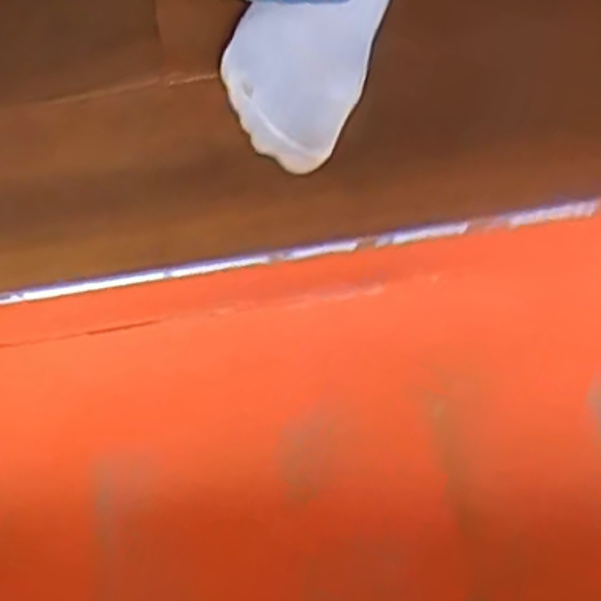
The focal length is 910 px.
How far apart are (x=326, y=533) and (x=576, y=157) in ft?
1.081

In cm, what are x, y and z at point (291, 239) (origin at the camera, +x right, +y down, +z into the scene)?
(-0.6, -4.2, 62.9)

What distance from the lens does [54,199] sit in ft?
2.110

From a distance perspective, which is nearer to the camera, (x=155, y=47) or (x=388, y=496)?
(x=388, y=496)

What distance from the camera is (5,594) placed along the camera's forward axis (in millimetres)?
571

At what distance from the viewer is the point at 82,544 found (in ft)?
1.929

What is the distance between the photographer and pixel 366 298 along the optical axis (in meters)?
0.628

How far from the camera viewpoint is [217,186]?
0.638 metres

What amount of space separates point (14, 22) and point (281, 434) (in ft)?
1.250

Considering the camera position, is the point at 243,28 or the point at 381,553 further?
the point at 243,28

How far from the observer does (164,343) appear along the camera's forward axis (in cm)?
62.2

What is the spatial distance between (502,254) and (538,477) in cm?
15.0

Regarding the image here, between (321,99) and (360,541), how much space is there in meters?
0.296

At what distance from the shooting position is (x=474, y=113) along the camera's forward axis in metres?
0.693

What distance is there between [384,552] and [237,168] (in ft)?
0.906

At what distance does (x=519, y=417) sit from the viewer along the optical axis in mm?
604

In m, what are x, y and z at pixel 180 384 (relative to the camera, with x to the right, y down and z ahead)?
(-0.082, 0.057, 0.617)

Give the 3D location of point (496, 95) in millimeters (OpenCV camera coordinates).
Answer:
(149, -157, 703)

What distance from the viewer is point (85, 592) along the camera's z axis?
573 mm

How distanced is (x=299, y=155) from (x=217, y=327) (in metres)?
0.131

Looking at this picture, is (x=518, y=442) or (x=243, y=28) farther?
(x=243, y=28)
